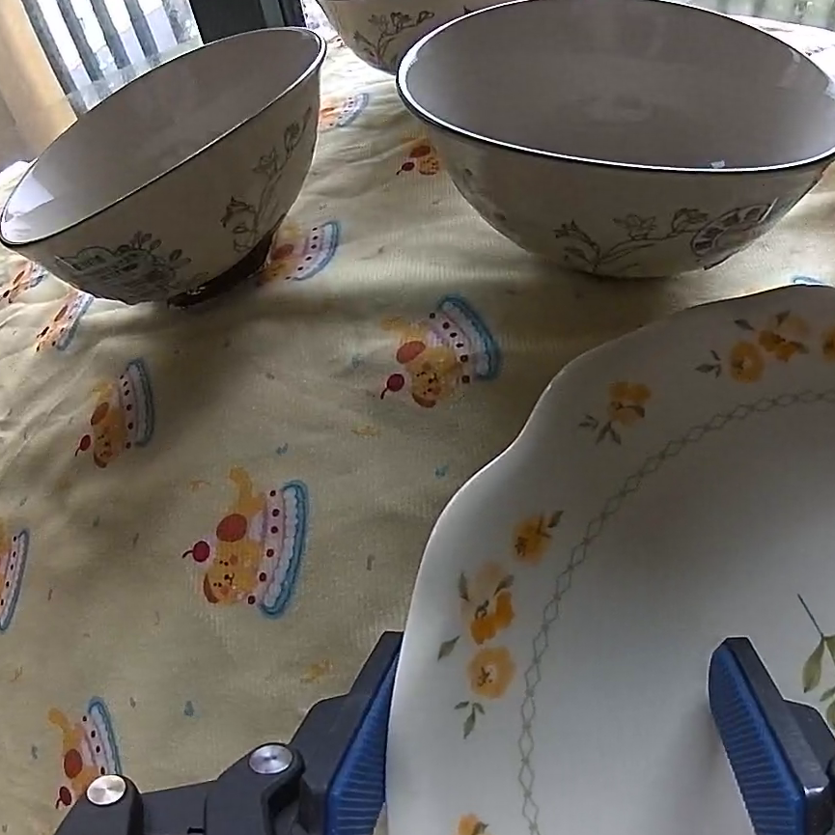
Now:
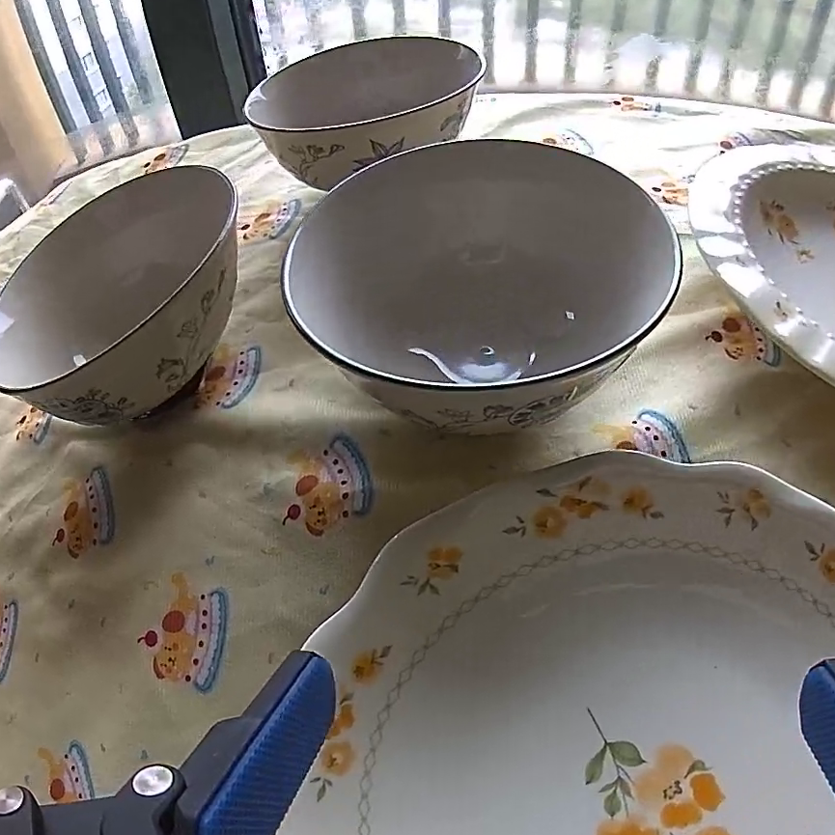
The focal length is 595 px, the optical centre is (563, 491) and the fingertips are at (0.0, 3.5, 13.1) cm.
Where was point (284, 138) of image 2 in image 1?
[363, 7]
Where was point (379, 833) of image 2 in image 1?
[546, 778]
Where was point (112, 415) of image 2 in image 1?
[160, 278]
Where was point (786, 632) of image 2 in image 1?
out of view
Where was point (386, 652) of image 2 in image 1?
[556, 519]
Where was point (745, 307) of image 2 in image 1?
out of view
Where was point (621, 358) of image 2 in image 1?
[813, 176]
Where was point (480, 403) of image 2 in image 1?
[673, 202]
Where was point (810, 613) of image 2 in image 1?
out of view
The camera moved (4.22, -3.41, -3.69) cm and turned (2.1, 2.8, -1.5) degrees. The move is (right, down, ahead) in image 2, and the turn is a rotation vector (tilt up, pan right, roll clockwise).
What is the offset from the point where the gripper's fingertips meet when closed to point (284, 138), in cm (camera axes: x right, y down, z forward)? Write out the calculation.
Match in image 1: (363, 7)
Lens distortion: too large to triangulate
Depth ≈ 21.3 cm
Right of the camera ≈ -12.7 cm
Down from the camera ≈ -16.0 cm
From the fingertips = (right, down, depth) − fingertips = (-12.7, -16.0, 21.3) − (0.0, 3.5, 13.1) = (-12.7, -19.5, 8.2) cm
Would the fingertips close on that exact spot? no
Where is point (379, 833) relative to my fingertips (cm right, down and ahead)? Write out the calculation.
Match in image 1: (546, 778)
Lens distortion: too large to triangulate
Depth ≈ 14.1 cm
Right of the camera ≈ -5.1 cm
Down from the camera ≈ 9.6 cm
From the fingertips = (right, down, depth) − fingertips = (-5.1, 9.6, 14.1) − (0.0, 3.5, 13.1) = (-5.1, 6.1, 1.0) cm
Would the fingertips close on that exact spot? no
